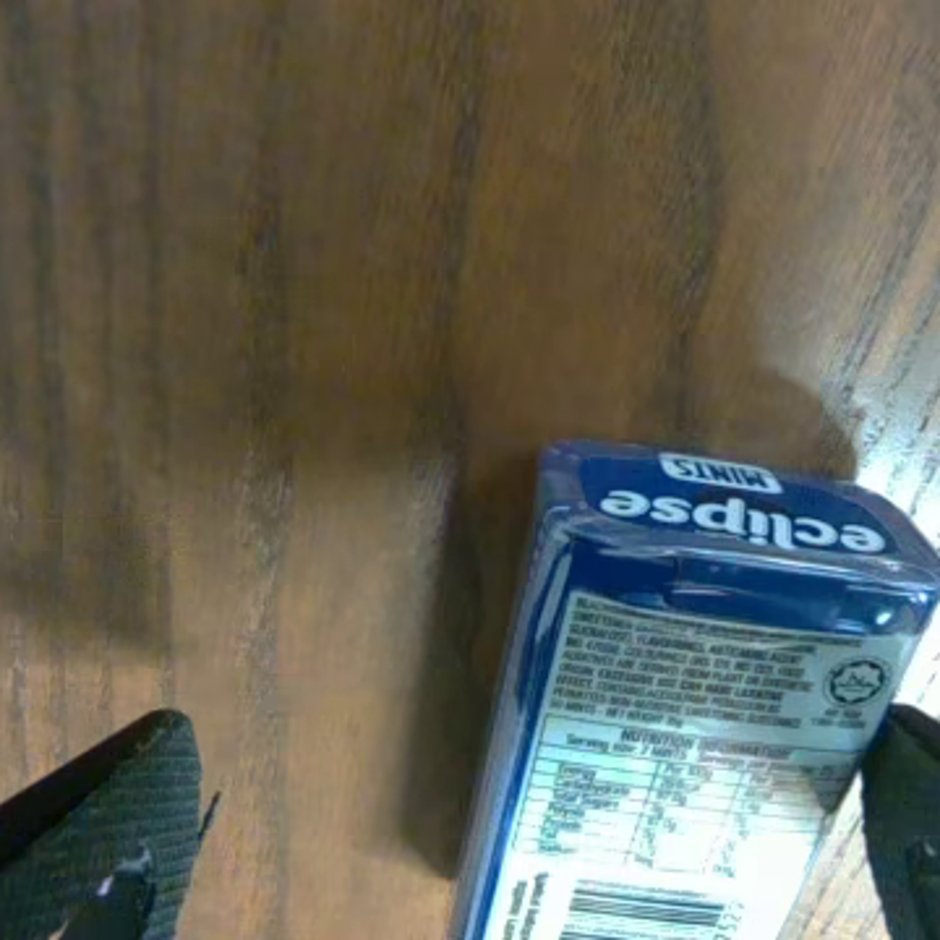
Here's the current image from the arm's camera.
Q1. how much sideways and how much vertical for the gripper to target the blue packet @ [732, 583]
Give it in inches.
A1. 0.8 to the right, 1.2 up

